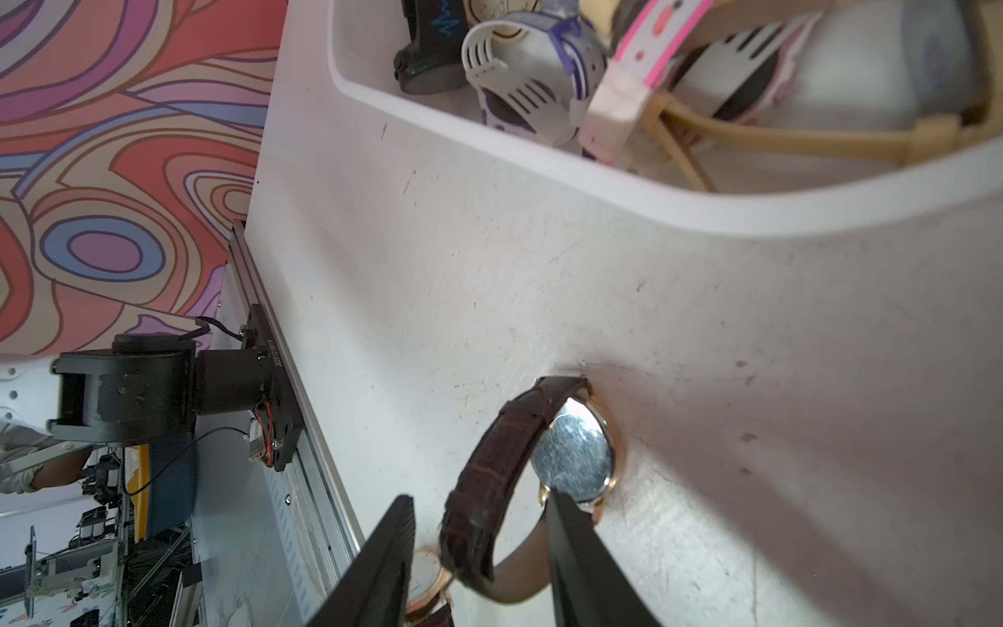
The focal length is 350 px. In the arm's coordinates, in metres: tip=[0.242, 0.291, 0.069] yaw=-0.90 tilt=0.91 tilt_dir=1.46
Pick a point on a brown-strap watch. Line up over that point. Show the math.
Brown-strap watch: pixel (576, 455)
Going straight down, the gripper lands at: (488, 512)
Gap right in the image ≈ 0.000 m
Gap up in the image ≈ 0.005 m
Image right, in the arm's axes = (cos(yaw), sin(yaw)) = (cos(-0.90), sin(-0.90)) = (0.622, -0.783)
Image up, in the arm's axes = (-sin(yaw), cos(yaw)) = (0.783, 0.622)
Move = gap right · image right + gap up · image up = 0.000 · (0.622, -0.783) + 0.005 · (0.783, 0.622) = (0.004, 0.003) m
Target = tip + move = (0.242, 0.291) + (0.004, 0.003) = (0.246, 0.294) m
Length of the move = √(0.004² + 0.003²) = 0.005 m
Lined up before the move (within 0.02 m)? 0.005 < 0.02, so yes
